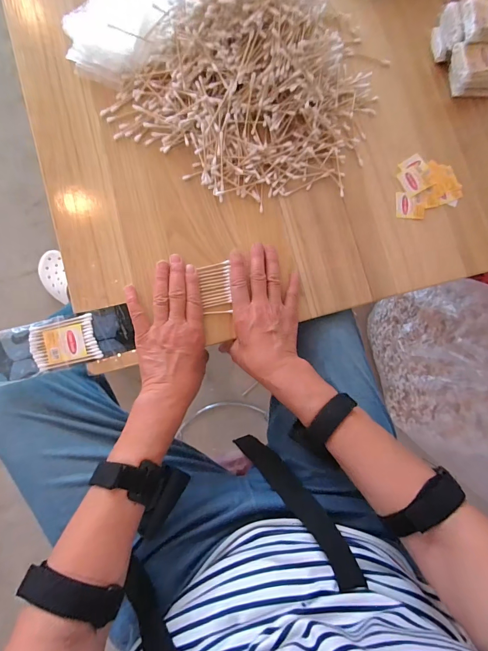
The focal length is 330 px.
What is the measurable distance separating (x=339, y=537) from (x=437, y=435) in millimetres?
700

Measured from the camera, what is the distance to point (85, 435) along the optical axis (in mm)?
399

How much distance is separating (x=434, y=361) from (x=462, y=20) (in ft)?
2.22

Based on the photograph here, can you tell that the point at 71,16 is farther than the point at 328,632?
Yes

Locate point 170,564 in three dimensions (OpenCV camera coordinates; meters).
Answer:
(-0.076, 0.246, 0.337)

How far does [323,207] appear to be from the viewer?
1.518 ft

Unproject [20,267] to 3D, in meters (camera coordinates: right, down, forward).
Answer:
(-0.602, -0.155, 0.883)

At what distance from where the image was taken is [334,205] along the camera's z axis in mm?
467

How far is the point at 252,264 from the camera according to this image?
1.384ft

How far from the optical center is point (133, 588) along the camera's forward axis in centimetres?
32.8

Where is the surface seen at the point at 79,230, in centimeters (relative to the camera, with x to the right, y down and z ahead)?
(-20.8, -12.0, 41.7)

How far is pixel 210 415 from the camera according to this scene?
0.92 metres

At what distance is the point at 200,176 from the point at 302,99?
166 mm

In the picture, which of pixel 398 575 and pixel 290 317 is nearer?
pixel 398 575

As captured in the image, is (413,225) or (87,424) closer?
(87,424)

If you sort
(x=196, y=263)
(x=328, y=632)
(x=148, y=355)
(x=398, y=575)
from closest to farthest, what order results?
(x=328, y=632) < (x=398, y=575) < (x=148, y=355) < (x=196, y=263)

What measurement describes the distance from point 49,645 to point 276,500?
0.739ft

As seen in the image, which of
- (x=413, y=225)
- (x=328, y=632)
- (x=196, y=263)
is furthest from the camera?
(x=413, y=225)

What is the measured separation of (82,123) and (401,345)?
0.83 metres

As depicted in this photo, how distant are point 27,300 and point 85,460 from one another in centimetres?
68.8

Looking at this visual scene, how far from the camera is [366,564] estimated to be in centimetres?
30.1

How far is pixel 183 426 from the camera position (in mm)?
890

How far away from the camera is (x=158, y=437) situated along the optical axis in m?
0.33
